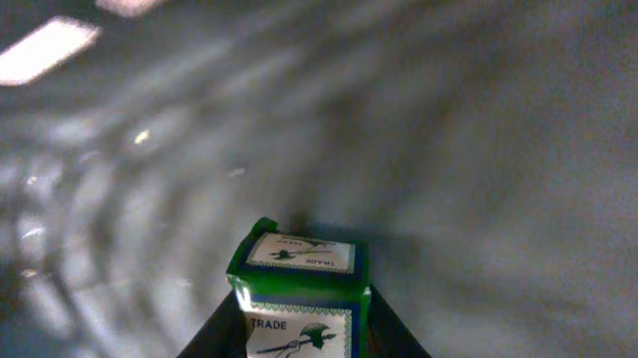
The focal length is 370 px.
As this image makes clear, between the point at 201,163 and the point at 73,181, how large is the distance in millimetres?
47

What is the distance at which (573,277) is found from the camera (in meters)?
0.101

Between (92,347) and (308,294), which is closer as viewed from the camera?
(308,294)

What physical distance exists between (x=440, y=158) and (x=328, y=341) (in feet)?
0.176

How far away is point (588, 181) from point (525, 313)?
0.041 metres

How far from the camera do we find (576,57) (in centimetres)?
8.6

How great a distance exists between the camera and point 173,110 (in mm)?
103

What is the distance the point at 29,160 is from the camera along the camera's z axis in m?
0.115

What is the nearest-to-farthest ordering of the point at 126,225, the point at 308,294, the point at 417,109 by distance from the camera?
the point at 308,294 < the point at 417,109 < the point at 126,225

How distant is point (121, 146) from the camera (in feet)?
0.360

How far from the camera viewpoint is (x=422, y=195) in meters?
0.101

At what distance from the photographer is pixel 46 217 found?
12.3 cm

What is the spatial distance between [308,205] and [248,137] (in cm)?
2.6

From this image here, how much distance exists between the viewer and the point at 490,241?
101mm

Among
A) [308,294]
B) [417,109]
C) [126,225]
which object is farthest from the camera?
[126,225]

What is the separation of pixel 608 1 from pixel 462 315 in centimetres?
8.7

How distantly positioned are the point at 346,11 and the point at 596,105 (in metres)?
0.064

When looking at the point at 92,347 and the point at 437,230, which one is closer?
the point at 437,230

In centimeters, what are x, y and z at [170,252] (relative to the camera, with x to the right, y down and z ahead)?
(-4.8, 2.4, 11.7)

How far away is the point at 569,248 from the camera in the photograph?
9.9cm

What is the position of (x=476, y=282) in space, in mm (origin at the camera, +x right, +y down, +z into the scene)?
(44, 29, 105)

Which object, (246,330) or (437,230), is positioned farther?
(437,230)

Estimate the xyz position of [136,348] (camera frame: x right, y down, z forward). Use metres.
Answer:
(-0.065, 0.061, 0.129)
